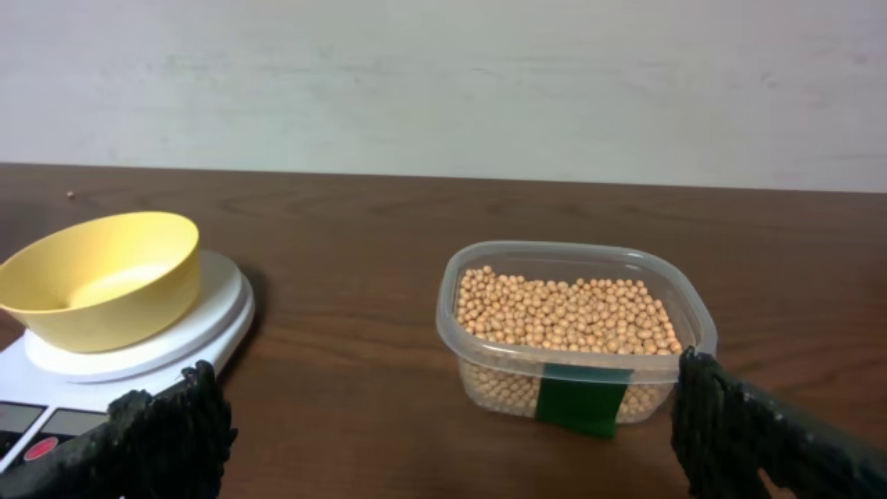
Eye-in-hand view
[request] Say the pale yellow bowl near <100, 284> is blown leftward. Does it drift toward the middle or the edge of the image?
[reply] The edge
[request] Would the scale near <60, 383> appear on the right or left if this photo were shown unmirrored?
[reply] Left
